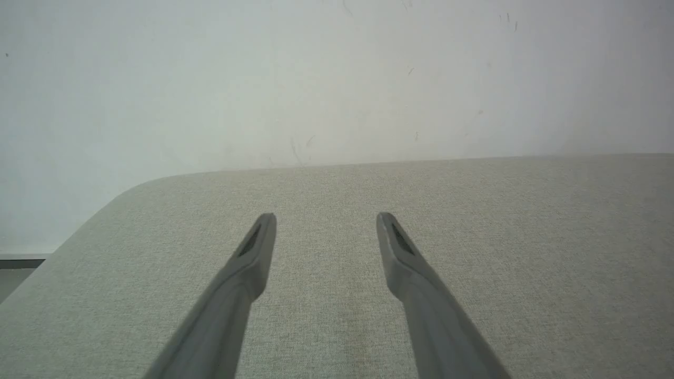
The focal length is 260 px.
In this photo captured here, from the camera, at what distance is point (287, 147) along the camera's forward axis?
59.4 cm

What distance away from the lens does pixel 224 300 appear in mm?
65

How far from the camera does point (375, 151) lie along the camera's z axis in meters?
0.593

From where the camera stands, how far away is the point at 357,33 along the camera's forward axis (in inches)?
17.91

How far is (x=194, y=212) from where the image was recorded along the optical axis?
339 millimetres

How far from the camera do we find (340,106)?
53.6cm

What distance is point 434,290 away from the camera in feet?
0.226

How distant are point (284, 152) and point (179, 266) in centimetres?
38.1

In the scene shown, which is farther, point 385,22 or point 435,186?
point 385,22

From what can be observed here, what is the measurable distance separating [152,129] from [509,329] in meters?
0.692

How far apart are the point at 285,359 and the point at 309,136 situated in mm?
462

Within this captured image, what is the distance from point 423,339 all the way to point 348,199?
27.4 cm

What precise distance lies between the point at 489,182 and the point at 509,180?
3.0 cm

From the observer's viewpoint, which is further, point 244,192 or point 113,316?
point 244,192

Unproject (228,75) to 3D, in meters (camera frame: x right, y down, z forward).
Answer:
(-0.207, -0.212, 0.503)

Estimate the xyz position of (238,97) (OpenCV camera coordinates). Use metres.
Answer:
(-0.198, -0.176, 0.529)

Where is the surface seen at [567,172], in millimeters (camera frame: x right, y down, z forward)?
(338, -16, 366)

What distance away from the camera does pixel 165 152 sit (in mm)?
600

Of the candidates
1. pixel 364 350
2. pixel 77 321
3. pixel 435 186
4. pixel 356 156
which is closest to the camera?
pixel 364 350

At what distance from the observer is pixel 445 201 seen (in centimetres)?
31.7

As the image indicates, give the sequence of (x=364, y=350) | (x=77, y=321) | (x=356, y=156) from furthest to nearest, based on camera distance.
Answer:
1. (x=356, y=156)
2. (x=77, y=321)
3. (x=364, y=350)

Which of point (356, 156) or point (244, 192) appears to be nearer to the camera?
point (244, 192)

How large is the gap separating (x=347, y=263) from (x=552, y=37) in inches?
21.80
